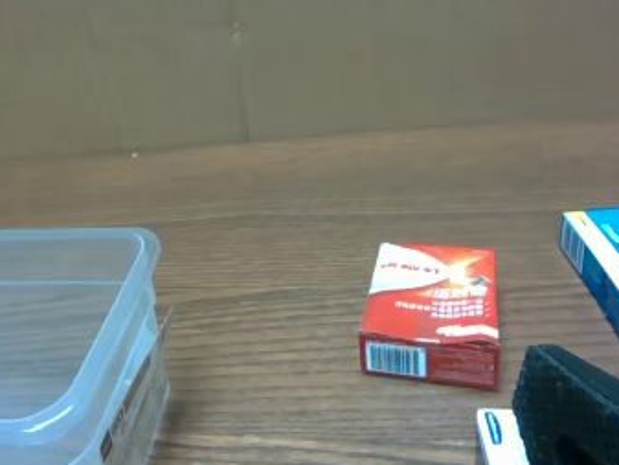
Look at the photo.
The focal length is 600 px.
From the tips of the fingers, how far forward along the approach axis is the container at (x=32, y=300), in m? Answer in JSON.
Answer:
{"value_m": 0.217}
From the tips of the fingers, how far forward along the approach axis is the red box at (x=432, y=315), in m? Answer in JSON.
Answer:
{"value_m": 0.188}
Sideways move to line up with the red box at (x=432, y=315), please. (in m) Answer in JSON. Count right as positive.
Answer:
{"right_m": 0.112}
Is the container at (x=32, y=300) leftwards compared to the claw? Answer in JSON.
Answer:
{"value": true}
